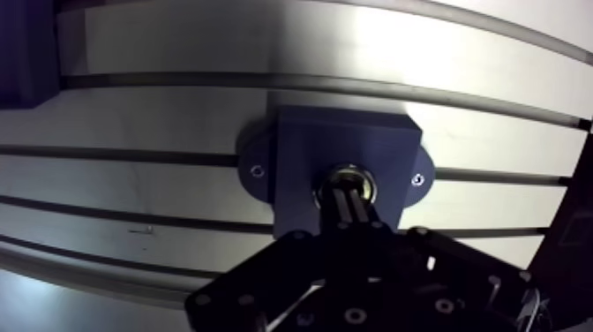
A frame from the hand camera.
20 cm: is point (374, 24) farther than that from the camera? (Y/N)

N.

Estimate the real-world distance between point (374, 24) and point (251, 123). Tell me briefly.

Approximately 8.7 cm.

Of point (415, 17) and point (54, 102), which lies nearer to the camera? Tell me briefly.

Point (415, 17) is closer.

